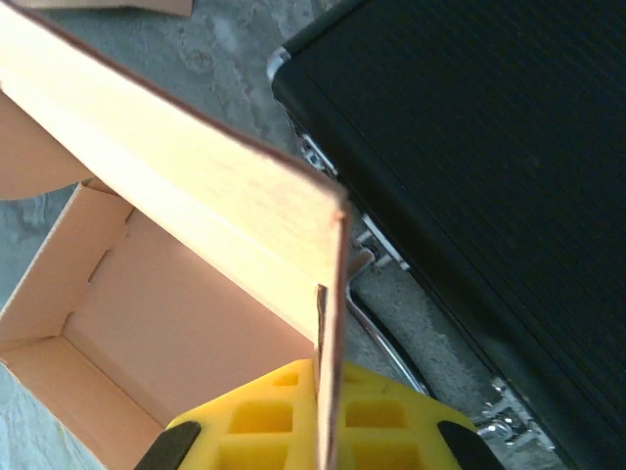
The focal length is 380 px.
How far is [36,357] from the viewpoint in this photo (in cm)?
22.0

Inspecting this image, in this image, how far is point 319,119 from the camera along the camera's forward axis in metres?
0.17

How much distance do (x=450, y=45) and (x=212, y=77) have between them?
0.525 feet

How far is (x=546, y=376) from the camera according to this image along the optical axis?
133mm

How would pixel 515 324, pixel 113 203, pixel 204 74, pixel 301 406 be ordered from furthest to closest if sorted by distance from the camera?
pixel 204 74 → pixel 113 203 → pixel 515 324 → pixel 301 406

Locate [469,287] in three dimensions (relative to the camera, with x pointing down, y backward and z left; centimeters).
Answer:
(2.0, -14.3, -5.9)

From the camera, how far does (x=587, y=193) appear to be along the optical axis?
142mm

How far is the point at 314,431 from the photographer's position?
2.40 inches

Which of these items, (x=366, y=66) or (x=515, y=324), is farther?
(x=366, y=66)

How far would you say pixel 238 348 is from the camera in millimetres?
219

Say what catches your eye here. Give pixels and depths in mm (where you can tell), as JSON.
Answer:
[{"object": "black case", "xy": [490, 148], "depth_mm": 151}, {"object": "lid", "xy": [196, 185]}]

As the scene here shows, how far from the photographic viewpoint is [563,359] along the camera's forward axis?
0.13 meters

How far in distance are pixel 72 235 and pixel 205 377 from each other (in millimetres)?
109

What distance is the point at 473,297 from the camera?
14.2cm

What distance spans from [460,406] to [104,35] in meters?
0.34

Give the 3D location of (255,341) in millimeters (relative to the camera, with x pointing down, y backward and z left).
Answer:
(60, -218, 33)

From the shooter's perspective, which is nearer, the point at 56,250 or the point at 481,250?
the point at 481,250

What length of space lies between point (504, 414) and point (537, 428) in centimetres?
1.3
